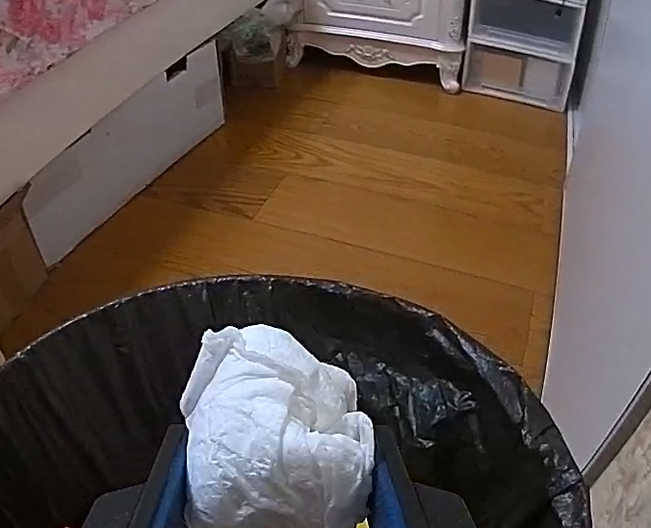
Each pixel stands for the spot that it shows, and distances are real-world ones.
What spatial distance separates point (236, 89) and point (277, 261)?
0.730 metres

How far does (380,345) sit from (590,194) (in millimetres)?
811

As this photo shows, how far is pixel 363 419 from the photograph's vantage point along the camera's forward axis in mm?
111

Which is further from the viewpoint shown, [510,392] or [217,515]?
[510,392]

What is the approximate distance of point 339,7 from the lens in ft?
5.270

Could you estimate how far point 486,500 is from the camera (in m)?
0.230

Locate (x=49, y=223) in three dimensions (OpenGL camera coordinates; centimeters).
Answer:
(-53.5, 8.4, -106.9)

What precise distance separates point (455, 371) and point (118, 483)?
0.170 meters

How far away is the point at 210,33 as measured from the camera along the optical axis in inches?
53.44

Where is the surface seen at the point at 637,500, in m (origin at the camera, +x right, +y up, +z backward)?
(0.210, -0.153, -0.333)

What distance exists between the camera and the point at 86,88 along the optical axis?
0.998m

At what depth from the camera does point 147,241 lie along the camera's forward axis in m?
1.178

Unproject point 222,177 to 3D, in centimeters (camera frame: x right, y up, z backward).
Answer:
(-23.3, 20.0, -134.0)

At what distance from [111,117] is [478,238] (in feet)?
2.583

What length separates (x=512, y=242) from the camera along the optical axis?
118.6 cm

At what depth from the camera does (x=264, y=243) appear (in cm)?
117.6

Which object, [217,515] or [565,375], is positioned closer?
[217,515]

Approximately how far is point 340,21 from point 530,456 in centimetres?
162.2

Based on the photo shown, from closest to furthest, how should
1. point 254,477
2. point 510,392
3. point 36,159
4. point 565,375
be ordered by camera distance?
point 254,477
point 510,392
point 565,375
point 36,159

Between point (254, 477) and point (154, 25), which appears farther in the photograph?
point (154, 25)

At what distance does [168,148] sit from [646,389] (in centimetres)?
118.3

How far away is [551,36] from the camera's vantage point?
4.898 feet

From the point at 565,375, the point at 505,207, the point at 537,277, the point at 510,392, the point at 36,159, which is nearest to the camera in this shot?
the point at 510,392
